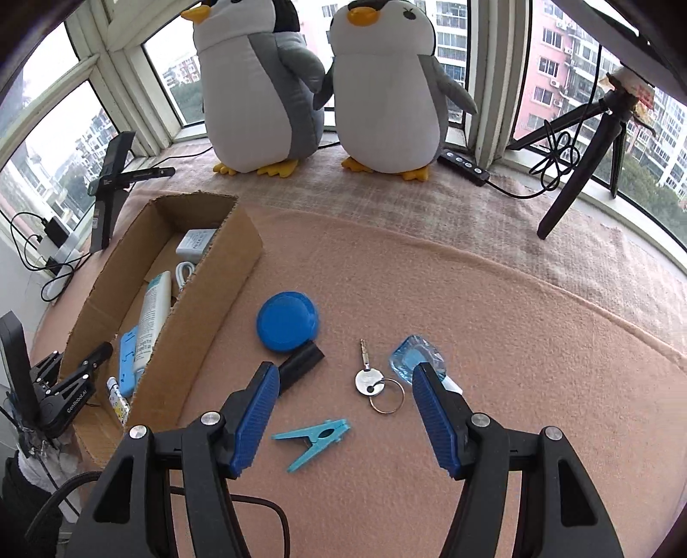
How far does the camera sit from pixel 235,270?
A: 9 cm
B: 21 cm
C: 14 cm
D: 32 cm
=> B
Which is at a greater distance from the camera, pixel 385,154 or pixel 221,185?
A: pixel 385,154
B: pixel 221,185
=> B
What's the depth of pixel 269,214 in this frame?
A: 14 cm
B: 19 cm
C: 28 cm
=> C
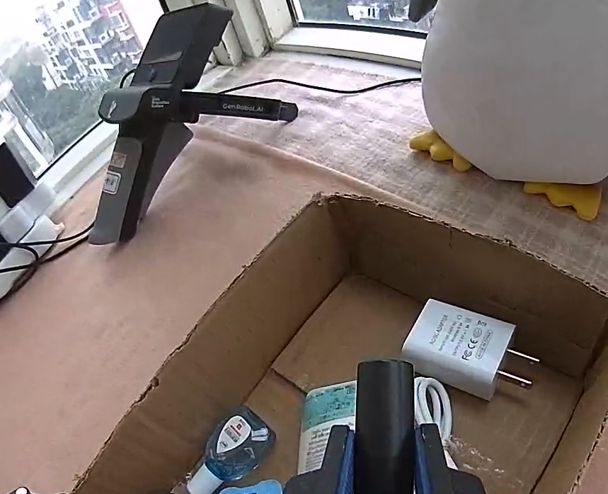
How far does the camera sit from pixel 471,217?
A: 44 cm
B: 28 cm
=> B
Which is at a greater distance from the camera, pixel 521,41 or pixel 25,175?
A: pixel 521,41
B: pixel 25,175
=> B
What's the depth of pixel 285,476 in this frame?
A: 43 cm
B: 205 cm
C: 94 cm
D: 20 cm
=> D
